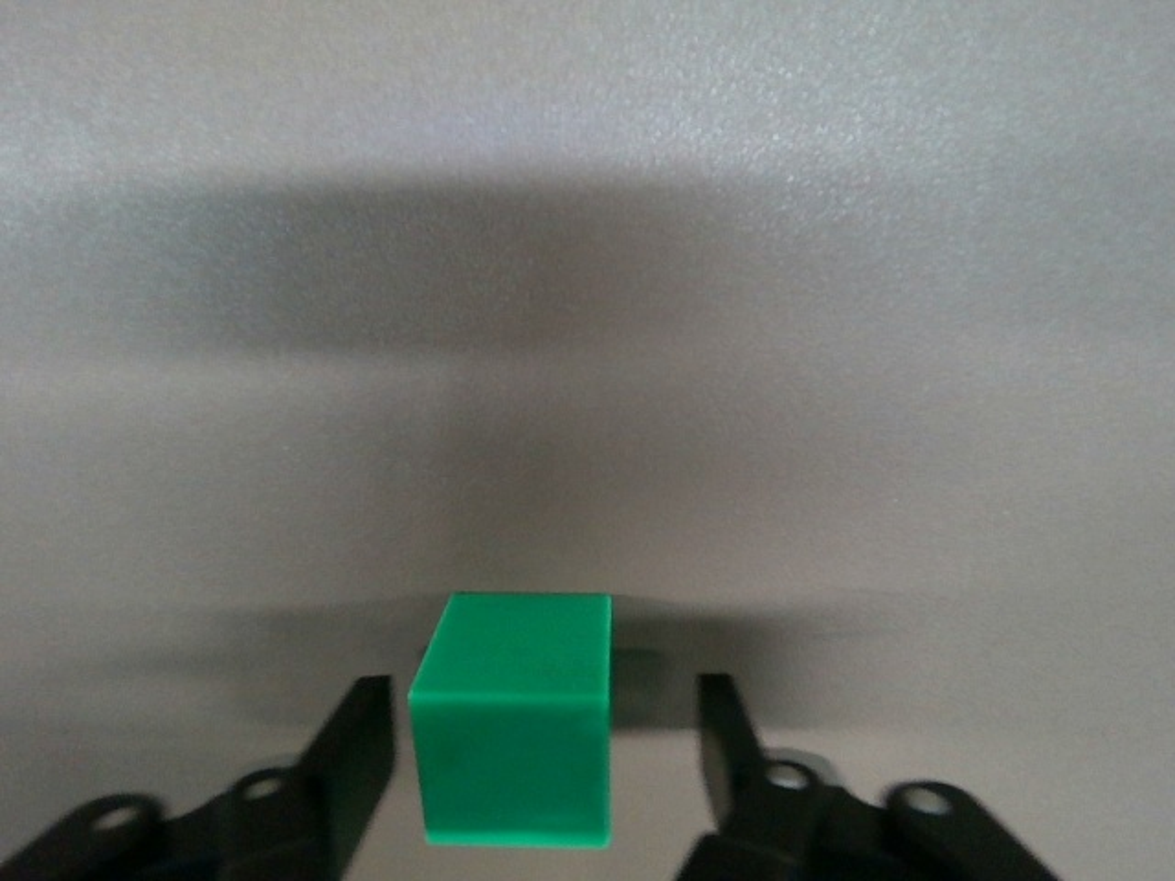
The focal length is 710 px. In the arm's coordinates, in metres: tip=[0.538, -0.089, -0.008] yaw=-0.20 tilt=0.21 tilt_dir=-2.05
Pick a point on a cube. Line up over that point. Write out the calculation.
Cube: pixel (513, 718)
Going straight down, the gripper lands at: (545, 701)
Gap right in the image ≈ -0.001 m
Gap up in the image ≈ 0.022 m (as if seen from straight overhead; perspective puts the point's pixel below the landing spot)
Image right, in the arm's axes = (cos(yaw), sin(yaw)) = (cos(-0.20), sin(-0.20)) = (0.980, -0.199)
Image up, in the arm's axes = (-sin(yaw), cos(yaw)) = (0.199, 0.980)
Move = gap right * image right + gap up * image up = -0.001 * (0.980, -0.199) + 0.022 * (0.199, 0.980) = (0.003, 0.022) m
Goal = tip + move = (0.538, -0.089) + (0.003, 0.022) = (0.541, -0.067) m
Distance to move = sqrt(0.003^2 + 0.022^2) = 0.022 m
Already lined up (within 0.02 m)? 0.022 >= 0.02, so no
